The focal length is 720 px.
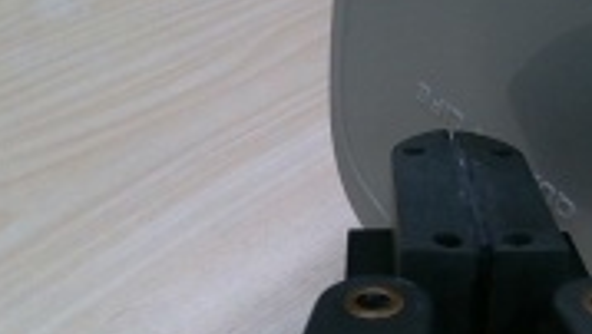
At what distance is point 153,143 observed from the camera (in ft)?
0.97

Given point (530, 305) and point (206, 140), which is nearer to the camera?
point (530, 305)

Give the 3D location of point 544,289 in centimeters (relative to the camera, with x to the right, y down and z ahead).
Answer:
(2.9, 1.4, 8.0)

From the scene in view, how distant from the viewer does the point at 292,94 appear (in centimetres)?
32.1

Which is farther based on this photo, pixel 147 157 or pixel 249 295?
pixel 147 157

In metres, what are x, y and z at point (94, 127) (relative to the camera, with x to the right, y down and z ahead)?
(-0.079, -0.015, 0.302)

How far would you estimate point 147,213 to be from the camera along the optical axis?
274mm

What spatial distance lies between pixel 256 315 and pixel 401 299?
17.7cm

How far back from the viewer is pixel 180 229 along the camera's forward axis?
0.27 m

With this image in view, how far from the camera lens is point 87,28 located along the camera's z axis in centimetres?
34.2

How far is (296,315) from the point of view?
248 mm

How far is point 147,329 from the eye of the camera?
9.54 inches

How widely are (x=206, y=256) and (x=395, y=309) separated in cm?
19.2

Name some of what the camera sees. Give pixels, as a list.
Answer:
- round white plastic lid (563, 97)

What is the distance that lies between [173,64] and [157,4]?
4.4cm

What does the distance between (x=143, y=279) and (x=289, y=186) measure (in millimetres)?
66

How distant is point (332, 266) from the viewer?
0.26m
